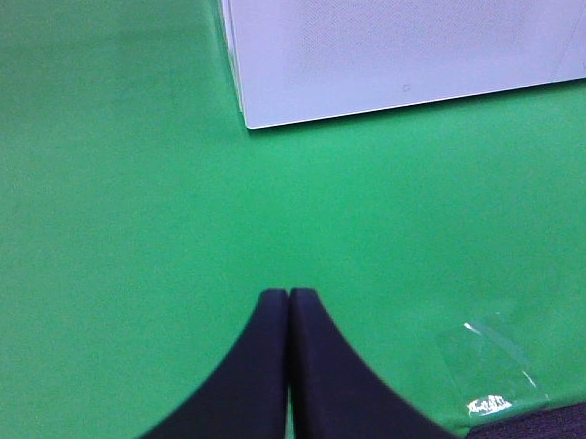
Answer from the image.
How far does the camera sit from the spot at (417, 394) in millimeters? Answer in JSON.
Answer: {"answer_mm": 356}
Is distance camera to the spot at (346, 90) smaller than 800 millimetres? Answer in JSON.
Answer: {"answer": true}
Does the camera see the spot at (404, 55) from a shorter distance than the spot at (505, 294)? Answer in JSON.
Answer: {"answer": false}
Measure the spot at (550, 301) to the spot at (102, 428), straight line. I need it in millimeters. Answer in JSON.
Answer: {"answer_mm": 348}
Estimate the distance that separates the spot at (505, 294) and the spot at (496, 360). I need it in millimeters. Answer in JSON.
Answer: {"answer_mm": 58}
How far is the spot at (102, 428) from where the picture was taken in millimeters? Answer in JSON.
Answer: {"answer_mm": 350}
